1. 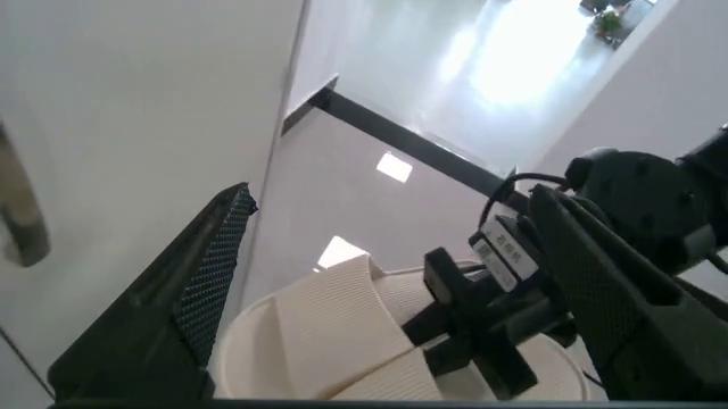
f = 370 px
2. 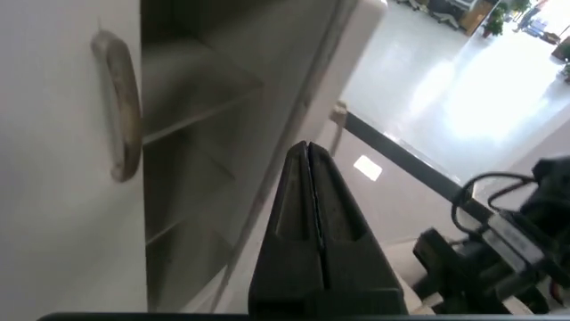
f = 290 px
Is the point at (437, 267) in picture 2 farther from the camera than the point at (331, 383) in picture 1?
Yes.
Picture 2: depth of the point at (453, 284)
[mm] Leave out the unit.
267
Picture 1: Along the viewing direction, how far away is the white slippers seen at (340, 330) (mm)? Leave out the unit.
262
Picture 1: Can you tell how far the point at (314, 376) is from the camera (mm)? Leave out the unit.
242
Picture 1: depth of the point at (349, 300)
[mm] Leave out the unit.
277
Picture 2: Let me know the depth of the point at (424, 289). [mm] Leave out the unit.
278
